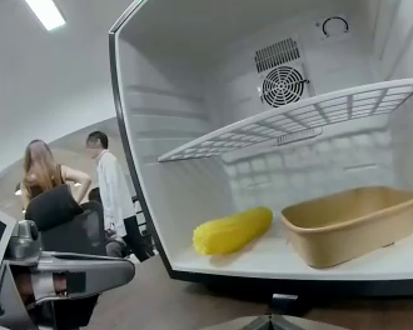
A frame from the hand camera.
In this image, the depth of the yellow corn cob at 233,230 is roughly 25.9 cm.
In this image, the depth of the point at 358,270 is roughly 11.7 cm.
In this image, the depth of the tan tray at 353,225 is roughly 12.7 cm.
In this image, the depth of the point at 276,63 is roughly 35.7 cm.
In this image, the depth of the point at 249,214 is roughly 29.8 cm.
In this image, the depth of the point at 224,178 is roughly 44.6 cm.
